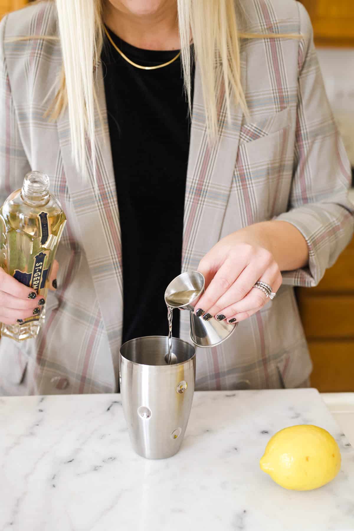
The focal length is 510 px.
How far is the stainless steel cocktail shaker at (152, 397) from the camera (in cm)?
63.7
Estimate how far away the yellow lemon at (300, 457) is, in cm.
58.6
